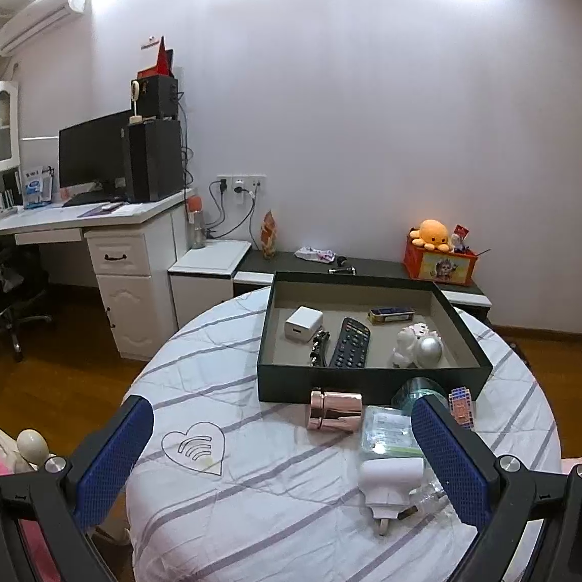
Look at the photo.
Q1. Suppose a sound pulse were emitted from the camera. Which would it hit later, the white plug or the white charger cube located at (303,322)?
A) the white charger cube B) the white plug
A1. A)

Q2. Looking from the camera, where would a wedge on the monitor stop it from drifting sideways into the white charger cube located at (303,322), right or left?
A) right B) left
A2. A)

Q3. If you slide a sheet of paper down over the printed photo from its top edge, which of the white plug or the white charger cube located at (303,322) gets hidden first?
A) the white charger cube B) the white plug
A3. A)

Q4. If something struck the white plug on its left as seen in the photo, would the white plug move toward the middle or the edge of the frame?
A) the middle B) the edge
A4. B)

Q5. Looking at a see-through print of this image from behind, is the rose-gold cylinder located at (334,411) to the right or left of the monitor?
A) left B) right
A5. A)

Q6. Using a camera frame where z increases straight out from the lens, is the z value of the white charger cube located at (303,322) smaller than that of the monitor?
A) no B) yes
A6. B)

